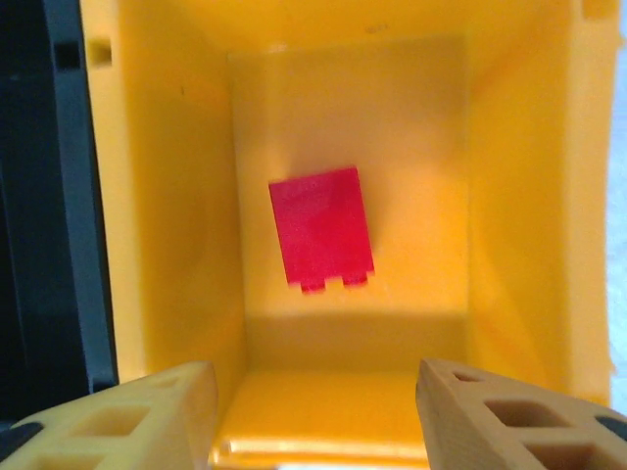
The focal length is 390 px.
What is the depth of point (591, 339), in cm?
8.8
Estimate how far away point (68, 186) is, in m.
0.101
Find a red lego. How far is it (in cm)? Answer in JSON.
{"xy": [318, 208], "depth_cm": 13.5}
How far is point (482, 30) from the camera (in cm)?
13.3
